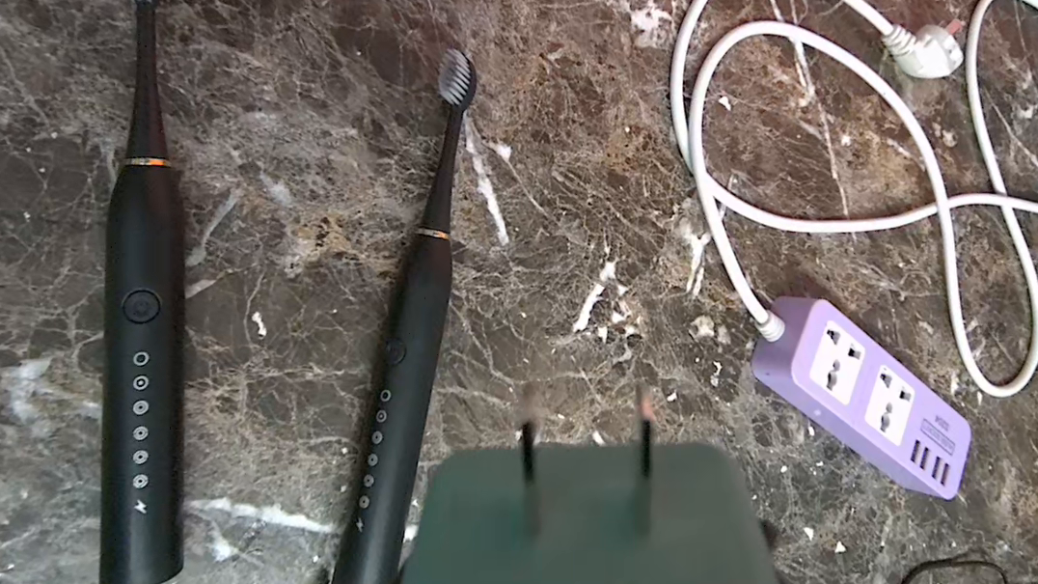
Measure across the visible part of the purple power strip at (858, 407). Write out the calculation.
Actual size: about 5.5 cm
Endpoints: (836, 437), (894, 359)
Apparent size = sqrt((894 - 836)^2 + (437 - 359)^2) = 97 px
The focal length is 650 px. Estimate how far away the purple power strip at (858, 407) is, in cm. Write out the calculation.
Distance = focal length * actual size / apparent size = 650 * 5.5 / 97 = 36.9 cm
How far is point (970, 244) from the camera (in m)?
0.479
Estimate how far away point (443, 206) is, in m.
0.282
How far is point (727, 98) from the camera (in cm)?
38.1
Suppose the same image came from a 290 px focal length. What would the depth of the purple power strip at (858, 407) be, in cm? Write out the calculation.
Distance = focal length * actual size / apparent size = 290 * 5.5 / 97 = 16.4 cm
